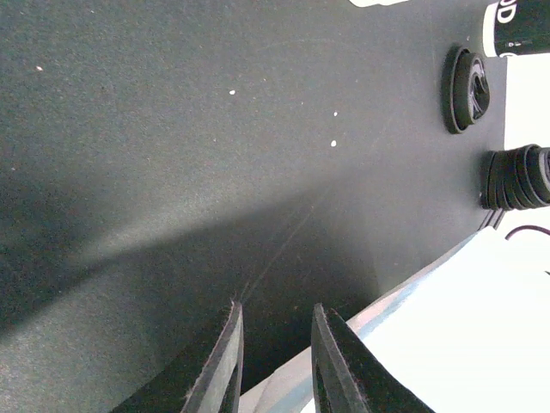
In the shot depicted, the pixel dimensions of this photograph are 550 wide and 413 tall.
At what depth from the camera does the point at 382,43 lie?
23.3cm

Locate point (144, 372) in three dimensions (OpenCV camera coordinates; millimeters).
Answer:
(-50, 62, 127)

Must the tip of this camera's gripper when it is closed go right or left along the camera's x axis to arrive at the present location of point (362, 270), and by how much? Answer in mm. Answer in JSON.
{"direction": "right", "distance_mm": 62}

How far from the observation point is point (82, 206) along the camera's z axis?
10.5 cm

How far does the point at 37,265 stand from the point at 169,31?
0.089 metres

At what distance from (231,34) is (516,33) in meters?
0.411

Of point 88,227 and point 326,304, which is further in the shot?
point 326,304

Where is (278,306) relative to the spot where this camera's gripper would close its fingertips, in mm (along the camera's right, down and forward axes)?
(1, 19, 85)

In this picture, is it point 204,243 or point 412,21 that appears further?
point 412,21

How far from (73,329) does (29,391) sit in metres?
0.020

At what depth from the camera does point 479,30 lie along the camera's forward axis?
1.311ft

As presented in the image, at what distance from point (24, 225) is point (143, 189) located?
37 mm

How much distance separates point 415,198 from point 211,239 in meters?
0.225

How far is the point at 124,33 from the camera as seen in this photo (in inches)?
4.29

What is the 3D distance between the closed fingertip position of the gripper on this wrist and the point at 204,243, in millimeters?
58

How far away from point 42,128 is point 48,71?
0.053 feet

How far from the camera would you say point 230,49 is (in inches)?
5.53

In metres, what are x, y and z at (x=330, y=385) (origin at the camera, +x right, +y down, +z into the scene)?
(0.011, 0.036, 0.068)

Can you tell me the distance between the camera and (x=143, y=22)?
0.371 ft

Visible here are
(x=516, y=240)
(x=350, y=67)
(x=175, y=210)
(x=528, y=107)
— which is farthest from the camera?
(x=516, y=240)

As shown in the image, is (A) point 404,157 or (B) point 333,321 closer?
(B) point 333,321

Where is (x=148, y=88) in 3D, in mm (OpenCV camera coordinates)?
(-44, -42, 117)

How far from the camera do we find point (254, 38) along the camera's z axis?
14.9 cm

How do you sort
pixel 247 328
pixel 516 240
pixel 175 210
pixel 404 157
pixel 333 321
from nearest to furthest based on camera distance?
pixel 333 321 → pixel 175 210 → pixel 247 328 → pixel 404 157 → pixel 516 240

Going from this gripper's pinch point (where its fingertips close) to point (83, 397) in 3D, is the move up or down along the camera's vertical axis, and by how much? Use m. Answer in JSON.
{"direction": "down", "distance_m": 0.030}

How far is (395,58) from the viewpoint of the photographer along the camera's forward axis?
250 mm

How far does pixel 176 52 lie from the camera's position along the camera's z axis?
0.123m
